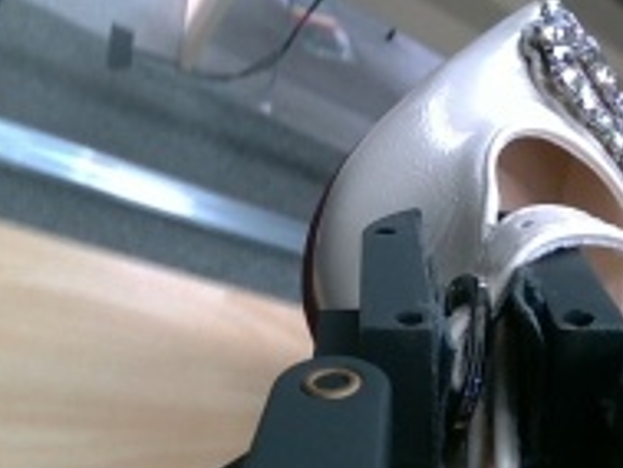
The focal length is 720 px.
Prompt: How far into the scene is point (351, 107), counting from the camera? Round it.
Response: 194 centimetres

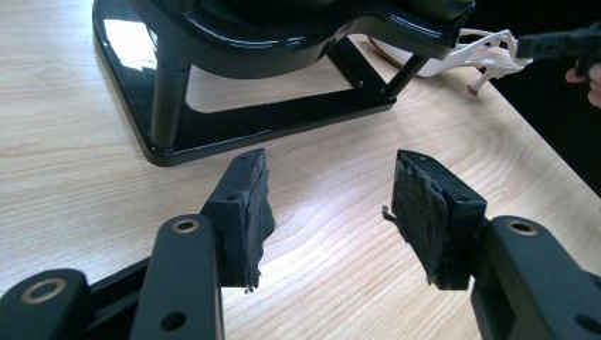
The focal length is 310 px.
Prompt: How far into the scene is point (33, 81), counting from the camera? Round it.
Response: 19 centimetres

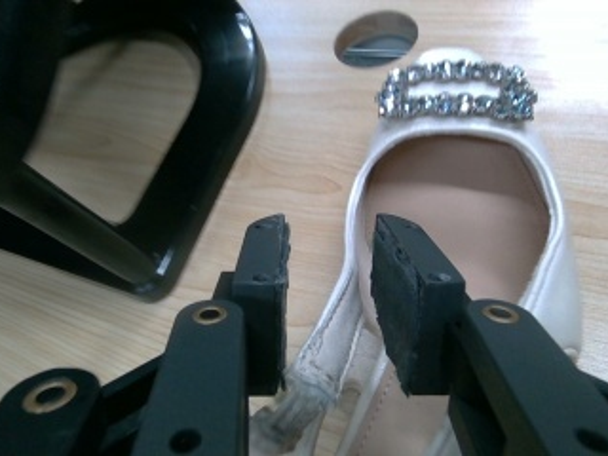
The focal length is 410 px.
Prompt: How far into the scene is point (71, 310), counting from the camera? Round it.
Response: 21 centimetres

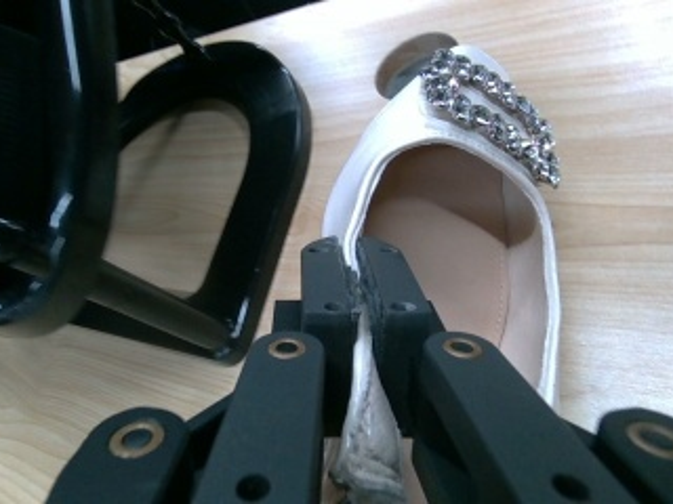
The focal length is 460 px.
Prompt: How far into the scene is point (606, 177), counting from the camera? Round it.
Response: 19 centimetres

